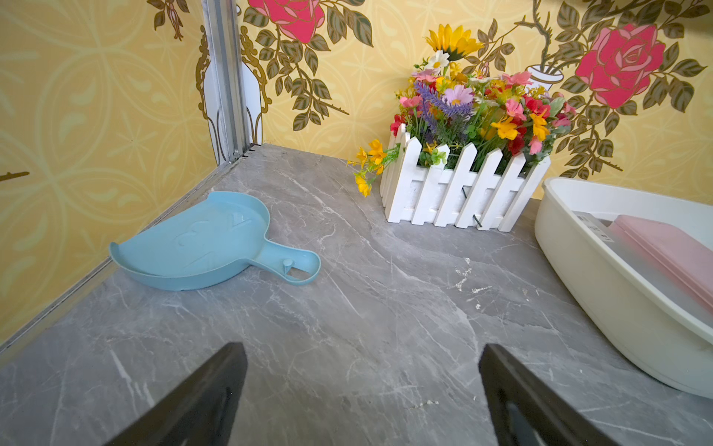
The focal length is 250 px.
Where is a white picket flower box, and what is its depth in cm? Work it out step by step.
Pixel: (422, 194)
Edge pixels: (453, 224), (471, 143)
Size in the image = sqrt((471 - 453)^2 + (224 - 143)^2) = 83 px
Actual size ≈ 11.8 cm
Distance = focal length * actual size / size in the image = 250 * 11.8 / 83 = 35.5 cm
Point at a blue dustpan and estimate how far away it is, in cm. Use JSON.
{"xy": [186, 254], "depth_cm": 26.1}
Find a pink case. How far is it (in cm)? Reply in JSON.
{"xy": [652, 240], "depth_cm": 31.9}
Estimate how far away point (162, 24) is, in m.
0.320
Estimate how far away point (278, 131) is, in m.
0.519
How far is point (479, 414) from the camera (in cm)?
19.1
